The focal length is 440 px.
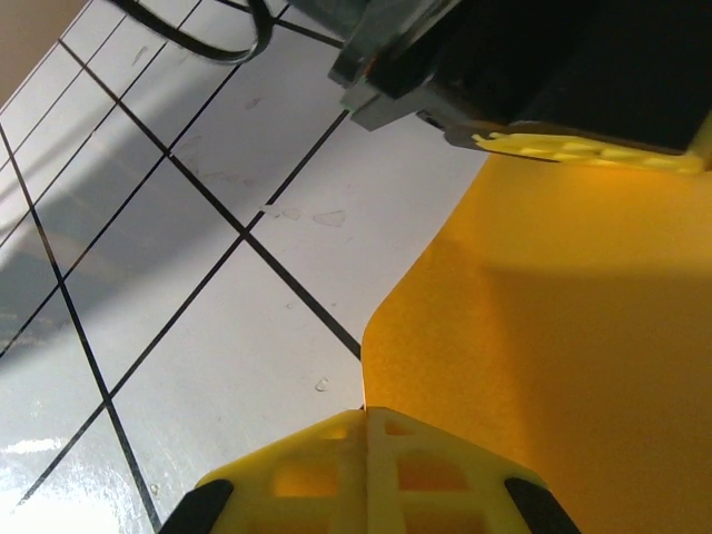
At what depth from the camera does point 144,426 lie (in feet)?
0.61

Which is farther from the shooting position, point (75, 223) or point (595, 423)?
point (75, 223)

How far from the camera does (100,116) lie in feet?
1.06

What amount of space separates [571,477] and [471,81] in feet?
0.31

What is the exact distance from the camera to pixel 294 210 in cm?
19.0

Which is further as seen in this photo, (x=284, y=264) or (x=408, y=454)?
(x=284, y=264)

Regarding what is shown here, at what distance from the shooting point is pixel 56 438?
210 mm

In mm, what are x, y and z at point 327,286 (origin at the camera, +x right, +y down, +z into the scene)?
(-11, 6, 167)

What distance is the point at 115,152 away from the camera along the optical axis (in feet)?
0.95

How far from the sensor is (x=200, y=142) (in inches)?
9.68

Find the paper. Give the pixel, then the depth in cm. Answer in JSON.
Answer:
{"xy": [556, 356], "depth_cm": 11.6}

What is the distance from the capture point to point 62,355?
233mm

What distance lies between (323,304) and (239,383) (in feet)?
0.15

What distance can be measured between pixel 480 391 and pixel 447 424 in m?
0.01

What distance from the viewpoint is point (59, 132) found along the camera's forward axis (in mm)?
349

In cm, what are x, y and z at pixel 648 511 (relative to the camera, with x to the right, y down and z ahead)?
(6.5, 5.3, 9.6)

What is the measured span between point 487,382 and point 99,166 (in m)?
0.29

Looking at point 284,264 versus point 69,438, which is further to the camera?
point 69,438
